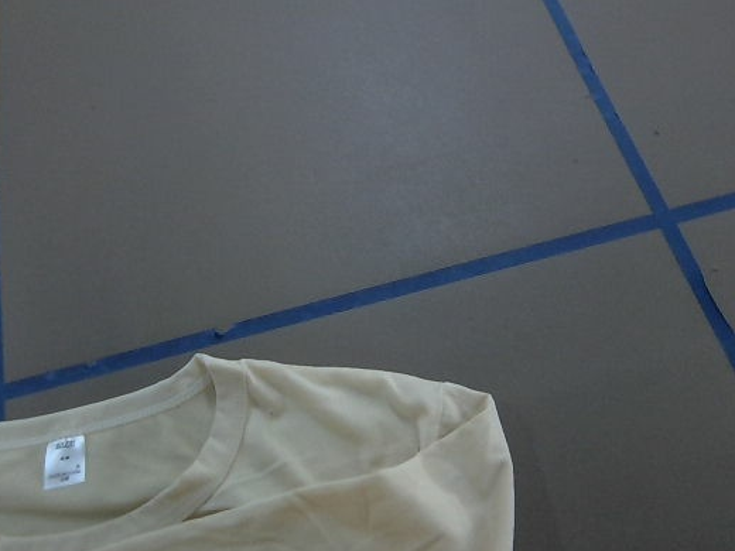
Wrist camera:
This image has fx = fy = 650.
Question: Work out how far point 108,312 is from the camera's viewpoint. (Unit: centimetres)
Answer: I'd say 37.7 cm.

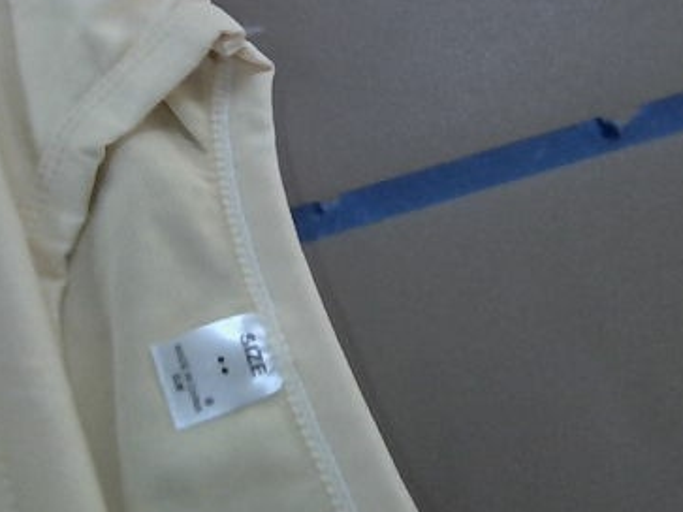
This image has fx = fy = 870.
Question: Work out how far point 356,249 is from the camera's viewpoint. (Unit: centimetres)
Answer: I'd say 21.3 cm.

